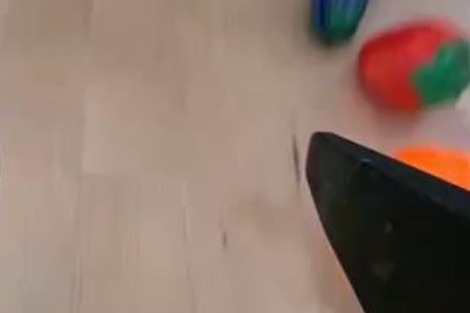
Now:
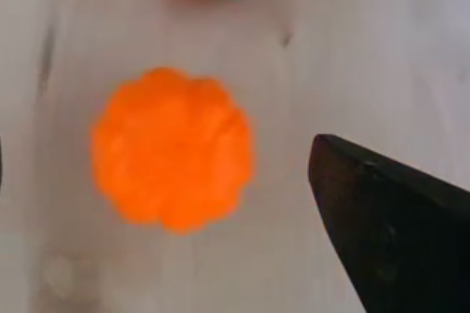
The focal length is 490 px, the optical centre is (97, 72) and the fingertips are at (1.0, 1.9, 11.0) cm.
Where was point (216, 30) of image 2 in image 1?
[419, 143]
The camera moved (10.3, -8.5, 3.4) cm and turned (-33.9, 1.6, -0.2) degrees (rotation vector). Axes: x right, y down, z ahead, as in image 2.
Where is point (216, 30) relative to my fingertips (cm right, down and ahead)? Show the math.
In image 1: (419, 143)
Lens distortion: small
Corrected for the turn = (419, 143) rotated by (33.9, -1.6, 0.2) degrees = (429, -161)
Disparity in x = 429 − 216 = 213 px
Pixels from centre = 429 − 97 = 332 px
Depth = (focal length × move right − pixels from centre × move ahead) ÷ disparity = (490 × 10.3 − 332 × 3.4) ÷ 213 = (5047 − 1128.8) ÷ 213 = 3918.2 ÷ 213 = 18.4 cm
Right of the camera = (x − centre x) × depth ÷ focal length = (216 − 97) × 18.4 ÷ 490 = 4.5 cm
Down from the camera = (y − centre y) × depth ÷ focal length = (30 − 72) × 18.4 ÷ 490 = -1.6 cm
From the fingertips = (right, down, depth) − fingertips = (4.5, -1.6, 18.4) − (1.0, 1.9, 11.0) = (3.5, -3.5, 7.4) cm
Between the fingers? no
